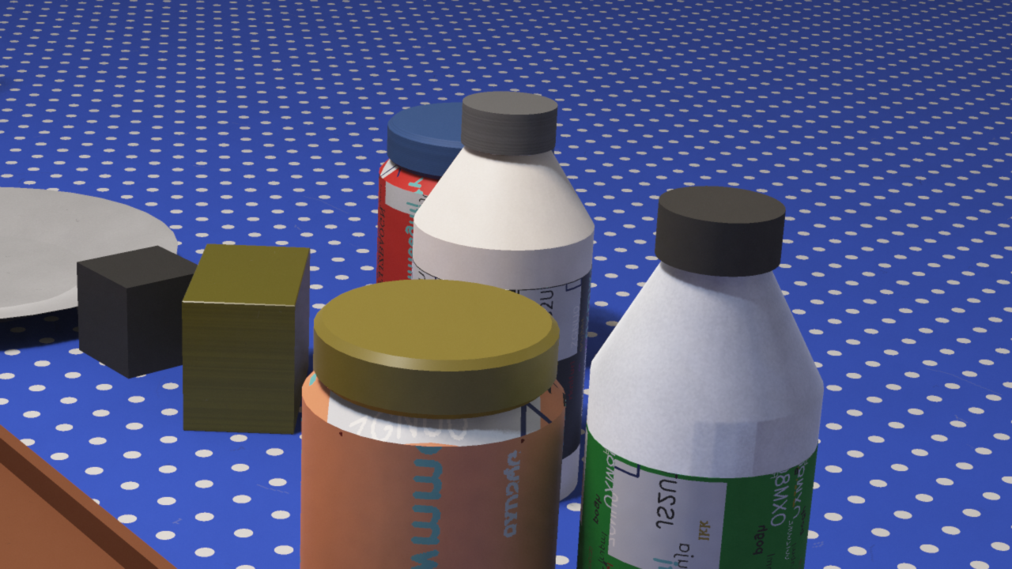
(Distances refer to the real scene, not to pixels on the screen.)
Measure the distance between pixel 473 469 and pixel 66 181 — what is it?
1.760 ft

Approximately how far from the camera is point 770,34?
135.5 cm

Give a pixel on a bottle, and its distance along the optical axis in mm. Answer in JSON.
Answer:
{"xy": [704, 402], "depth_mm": 430}

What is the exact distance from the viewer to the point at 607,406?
1.457 feet

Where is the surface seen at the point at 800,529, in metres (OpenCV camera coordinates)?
(0.071, 0.060, 0.453)

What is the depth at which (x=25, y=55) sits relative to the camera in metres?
1.178

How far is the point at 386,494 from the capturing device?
1.455 ft

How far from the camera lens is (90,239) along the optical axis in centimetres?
81.8

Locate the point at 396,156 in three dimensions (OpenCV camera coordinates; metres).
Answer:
(-0.040, -0.047, 0.678)

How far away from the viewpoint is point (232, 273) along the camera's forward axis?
0.664 metres

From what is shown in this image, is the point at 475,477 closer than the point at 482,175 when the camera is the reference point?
Yes

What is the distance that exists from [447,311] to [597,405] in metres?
0.046

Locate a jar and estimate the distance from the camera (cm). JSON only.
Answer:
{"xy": [432, 430], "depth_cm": 43.9}

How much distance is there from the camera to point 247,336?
0.640 m

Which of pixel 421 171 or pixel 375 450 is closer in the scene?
pixel 375 450

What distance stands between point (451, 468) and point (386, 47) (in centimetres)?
84.0

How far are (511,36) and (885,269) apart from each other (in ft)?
1.661

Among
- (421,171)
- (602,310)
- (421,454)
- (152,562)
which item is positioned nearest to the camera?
(421,454)

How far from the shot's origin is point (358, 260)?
83.3 cm
